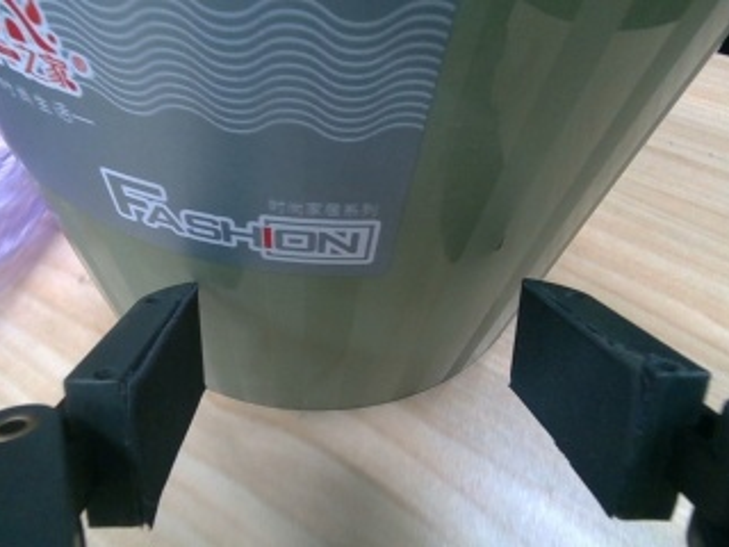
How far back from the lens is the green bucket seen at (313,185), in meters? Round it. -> 0.08 meters
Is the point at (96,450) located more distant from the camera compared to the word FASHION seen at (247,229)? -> no
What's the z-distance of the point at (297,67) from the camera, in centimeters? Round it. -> 6 centimeters
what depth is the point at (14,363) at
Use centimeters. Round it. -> 14 centimeters
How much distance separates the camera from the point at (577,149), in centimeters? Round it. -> 9 centimeters
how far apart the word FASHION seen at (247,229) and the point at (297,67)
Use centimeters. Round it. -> 4 centimeters
